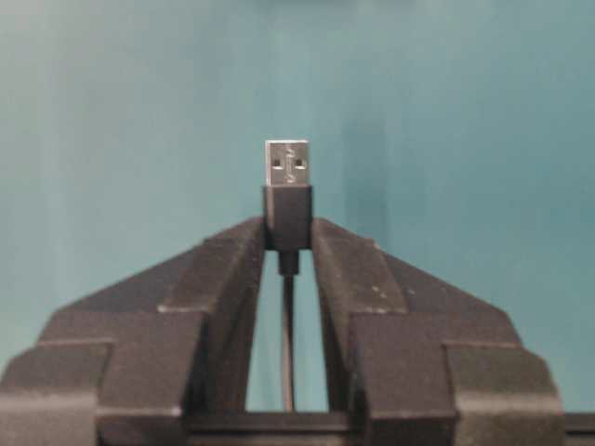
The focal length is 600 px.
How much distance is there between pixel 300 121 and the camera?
0.194m

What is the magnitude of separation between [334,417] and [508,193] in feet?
0.454

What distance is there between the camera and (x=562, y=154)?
0.195 m

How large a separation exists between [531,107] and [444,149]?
0.030m

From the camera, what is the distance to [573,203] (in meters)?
0.196

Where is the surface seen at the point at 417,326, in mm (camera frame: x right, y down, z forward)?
(17, 13, 85)

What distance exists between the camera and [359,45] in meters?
0.191

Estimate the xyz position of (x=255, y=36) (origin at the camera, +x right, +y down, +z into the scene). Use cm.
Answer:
(-1.2, -6.1, 19.1)

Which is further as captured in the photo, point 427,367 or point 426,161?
point 426,161

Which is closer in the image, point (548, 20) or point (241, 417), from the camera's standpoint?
point (241, 417)

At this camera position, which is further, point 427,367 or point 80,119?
point 80,119

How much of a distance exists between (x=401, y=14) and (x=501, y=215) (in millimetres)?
72

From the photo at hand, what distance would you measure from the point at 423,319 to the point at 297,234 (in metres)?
0.077

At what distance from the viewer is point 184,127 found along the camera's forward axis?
19.4 centimetres

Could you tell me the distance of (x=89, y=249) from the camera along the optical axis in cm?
19.8

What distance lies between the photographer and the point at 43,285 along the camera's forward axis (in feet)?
0.654

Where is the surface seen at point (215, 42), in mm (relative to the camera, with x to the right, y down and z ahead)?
(-25, -60, 191)

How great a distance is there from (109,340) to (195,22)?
0.445 feet

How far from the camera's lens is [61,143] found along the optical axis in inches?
7.65

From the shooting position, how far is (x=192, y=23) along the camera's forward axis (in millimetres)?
190

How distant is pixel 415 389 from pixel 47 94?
0.538ft
